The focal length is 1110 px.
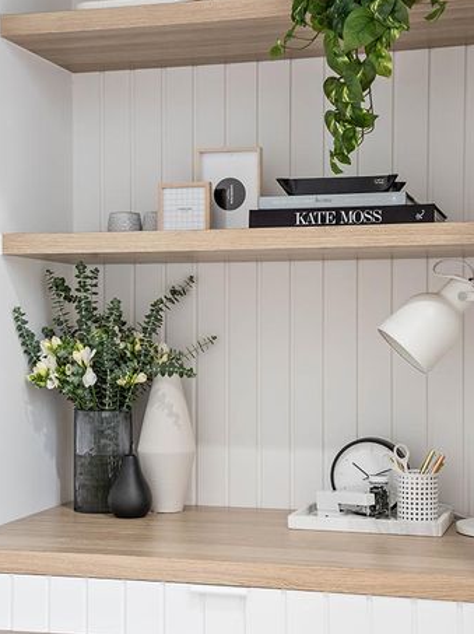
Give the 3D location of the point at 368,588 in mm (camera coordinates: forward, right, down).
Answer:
(1798, 214, 441)

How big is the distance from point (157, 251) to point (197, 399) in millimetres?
468

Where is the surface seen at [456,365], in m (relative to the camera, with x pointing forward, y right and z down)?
(2.36, 0.46, 0.10)

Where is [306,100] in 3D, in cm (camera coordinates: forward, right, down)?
(244, 15, -47)

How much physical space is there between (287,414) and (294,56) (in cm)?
78

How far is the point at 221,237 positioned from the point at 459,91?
64cm

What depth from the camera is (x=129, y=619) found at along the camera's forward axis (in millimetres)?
1903

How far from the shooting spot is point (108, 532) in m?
2.13

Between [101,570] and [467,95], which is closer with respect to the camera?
[101,570]

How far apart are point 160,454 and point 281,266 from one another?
0.50 m

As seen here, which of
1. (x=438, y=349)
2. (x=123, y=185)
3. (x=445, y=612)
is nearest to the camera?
(x=445, y=612)

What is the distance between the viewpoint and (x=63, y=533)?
2116mm

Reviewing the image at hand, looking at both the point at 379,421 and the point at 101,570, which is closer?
the point at 101,570

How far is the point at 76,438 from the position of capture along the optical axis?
2.35 m

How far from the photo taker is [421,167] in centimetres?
237

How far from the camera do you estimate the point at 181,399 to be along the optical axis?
2.37 m

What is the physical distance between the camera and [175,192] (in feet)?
7.56

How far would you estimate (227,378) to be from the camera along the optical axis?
2.48 m

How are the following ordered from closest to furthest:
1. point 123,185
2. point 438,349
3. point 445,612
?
point 445,612 → point 438,349 → point 123,185

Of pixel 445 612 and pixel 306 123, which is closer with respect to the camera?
pixel 445 612

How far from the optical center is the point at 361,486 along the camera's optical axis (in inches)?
91.4

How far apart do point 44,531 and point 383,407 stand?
0.77 metres

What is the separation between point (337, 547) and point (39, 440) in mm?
756
